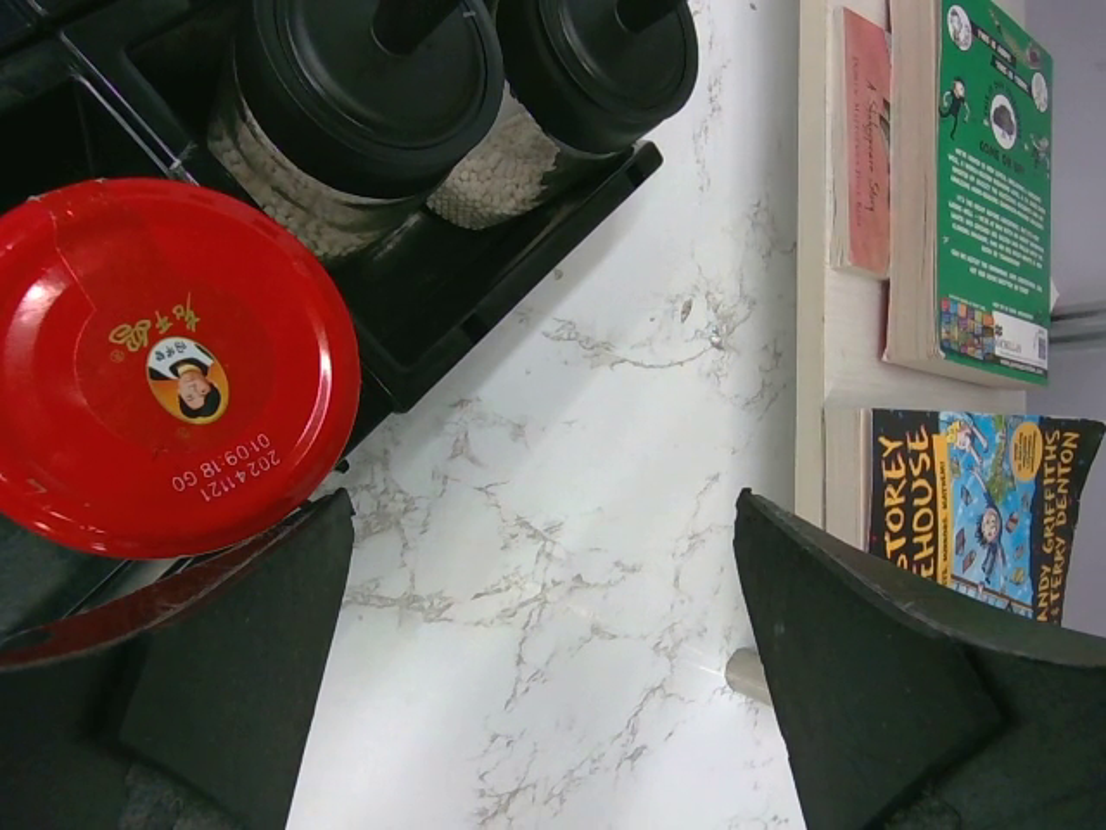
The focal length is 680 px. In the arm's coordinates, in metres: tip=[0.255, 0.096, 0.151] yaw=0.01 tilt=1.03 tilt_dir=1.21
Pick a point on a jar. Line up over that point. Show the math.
Jar: at (339, 120)
Where the gripper would land: (362, 488)
Offset right in the image ≈ -0.040 m
Offset up in the image ≈ 0.088 m
Image right, in the arm's axes = (cos(yaw), sin(yaw)) = (cos(0.01), sin(0.01)) = (1.000, 0.010)
Image up, in the arm's axes = (-sin(yaw), cos(yaw)) = (-0.010, 1.000)
Move = offset right · image right + offset up · image up = -0.040 · (1.000, 0.010) + 0.088 · (-0.010, 1.000) = (-0.041, 0.088) m
New position = tip + move = (0.255, 0.096) + (-0.041, 0.088) = (0.214, 0.184) m
Distance to move = √((-0.041)² + 0.088²) = 0.097 m
Lined up already (within 0.02 m)? 0.097 ≥ 0.02, so no
